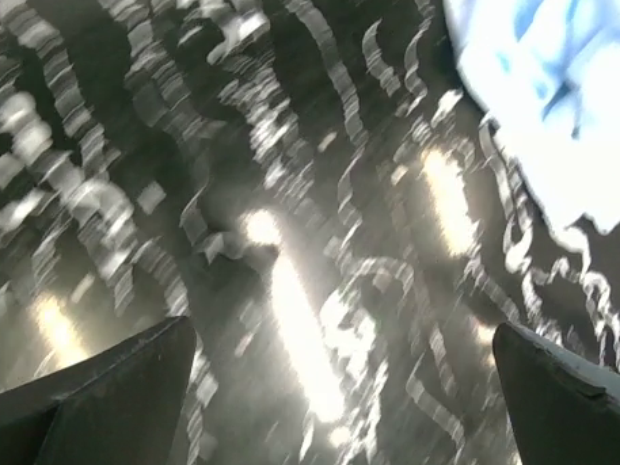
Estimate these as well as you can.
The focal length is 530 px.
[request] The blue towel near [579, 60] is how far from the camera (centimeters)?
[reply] 29.1 cm
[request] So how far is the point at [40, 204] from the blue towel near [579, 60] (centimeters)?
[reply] 29.8 cm
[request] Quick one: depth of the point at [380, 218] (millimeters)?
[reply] 320 mm
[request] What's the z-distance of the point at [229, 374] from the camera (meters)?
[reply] 0.301 m
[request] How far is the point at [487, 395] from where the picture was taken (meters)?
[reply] 0.344 m
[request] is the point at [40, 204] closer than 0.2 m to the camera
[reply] No
